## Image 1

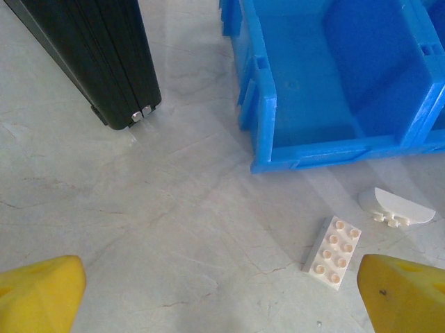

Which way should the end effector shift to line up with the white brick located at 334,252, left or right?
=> right
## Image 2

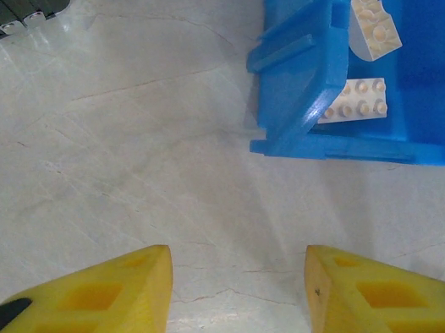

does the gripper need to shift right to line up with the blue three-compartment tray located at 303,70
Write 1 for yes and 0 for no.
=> 1
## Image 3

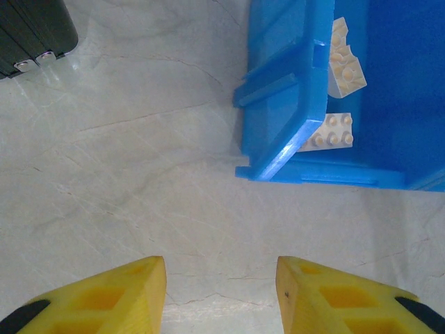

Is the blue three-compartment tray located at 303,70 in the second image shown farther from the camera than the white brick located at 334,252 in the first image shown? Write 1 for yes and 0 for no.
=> 0
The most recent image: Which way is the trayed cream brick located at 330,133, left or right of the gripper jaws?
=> right
